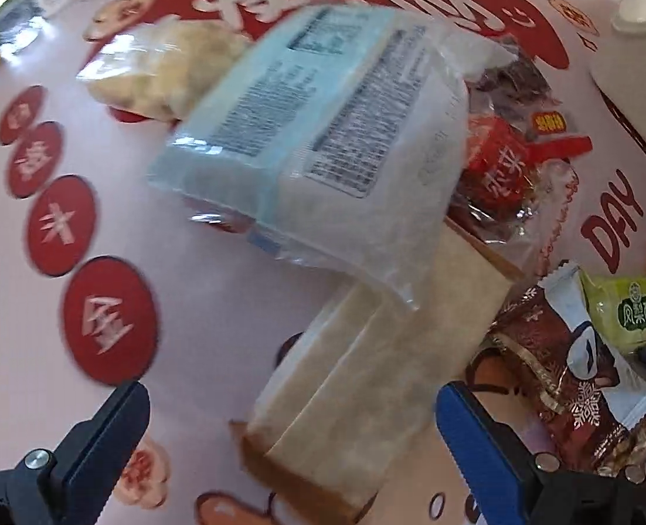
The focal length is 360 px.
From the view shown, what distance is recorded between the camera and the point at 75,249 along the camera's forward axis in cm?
15.1

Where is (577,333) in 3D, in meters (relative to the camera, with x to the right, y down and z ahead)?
(0.098, 0.025, 0.111)

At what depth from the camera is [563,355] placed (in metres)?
0.111

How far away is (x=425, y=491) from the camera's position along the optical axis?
119mm

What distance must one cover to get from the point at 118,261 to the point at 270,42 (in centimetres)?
13.0

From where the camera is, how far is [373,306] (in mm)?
126

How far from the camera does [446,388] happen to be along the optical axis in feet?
0.341

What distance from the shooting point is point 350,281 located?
0.435ft

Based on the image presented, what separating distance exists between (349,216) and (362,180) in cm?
1.3

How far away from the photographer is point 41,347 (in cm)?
13.6

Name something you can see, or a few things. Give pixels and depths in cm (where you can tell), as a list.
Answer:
- sliced bread pack [349,386]: 11.9 cm
- pale snack bag [162,68]: 14.8 cm
- clear-and-blue bag [320,121]

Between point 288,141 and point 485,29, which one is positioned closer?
point 288,141

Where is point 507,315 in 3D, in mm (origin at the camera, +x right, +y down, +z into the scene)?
(75, 20, 131)

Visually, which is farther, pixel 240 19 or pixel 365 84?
pixel 240 19

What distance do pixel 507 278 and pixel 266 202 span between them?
99 millimetres

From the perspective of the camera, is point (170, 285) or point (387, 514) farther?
point (170, 285)

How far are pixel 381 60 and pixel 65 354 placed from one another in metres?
0.195

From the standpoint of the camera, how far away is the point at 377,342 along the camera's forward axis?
12.2cm
